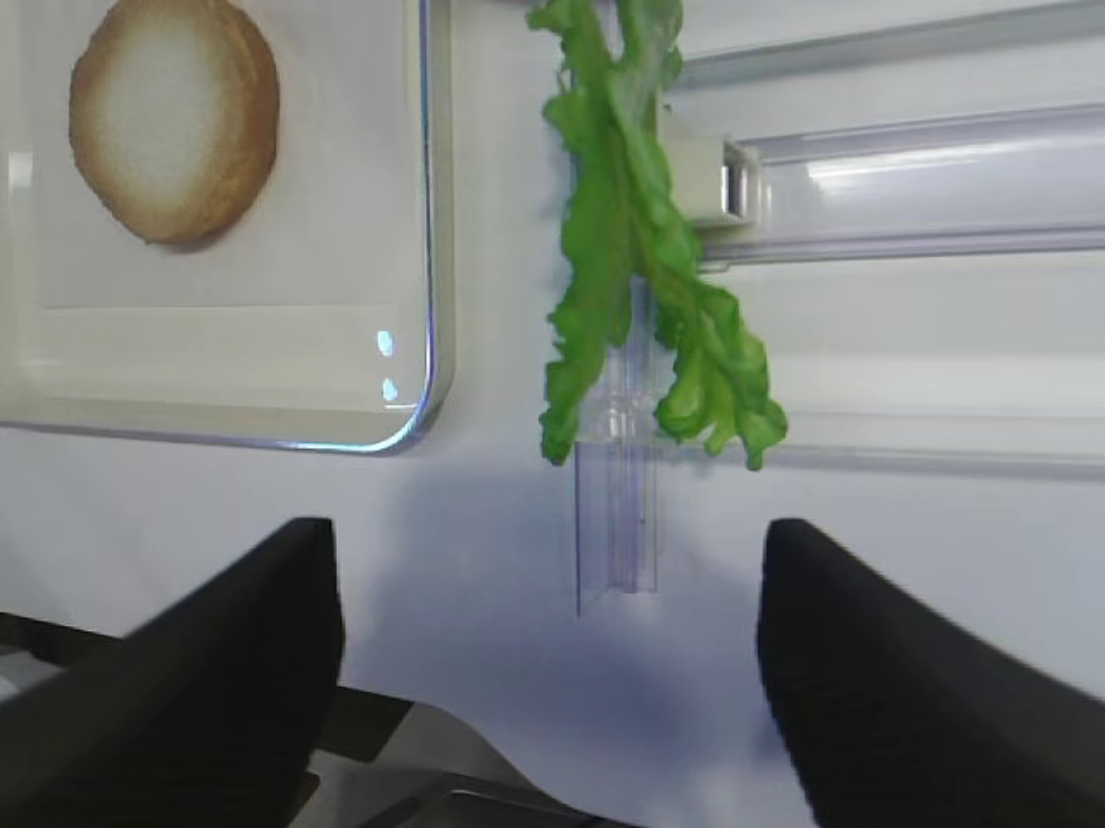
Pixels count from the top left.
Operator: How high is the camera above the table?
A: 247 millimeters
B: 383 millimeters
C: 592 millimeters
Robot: A
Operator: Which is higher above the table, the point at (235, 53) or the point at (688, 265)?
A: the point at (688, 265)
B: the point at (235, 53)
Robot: A
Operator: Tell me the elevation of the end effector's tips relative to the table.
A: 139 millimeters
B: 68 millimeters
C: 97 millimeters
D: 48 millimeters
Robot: A
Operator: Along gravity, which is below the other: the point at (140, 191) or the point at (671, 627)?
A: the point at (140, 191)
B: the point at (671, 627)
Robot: B
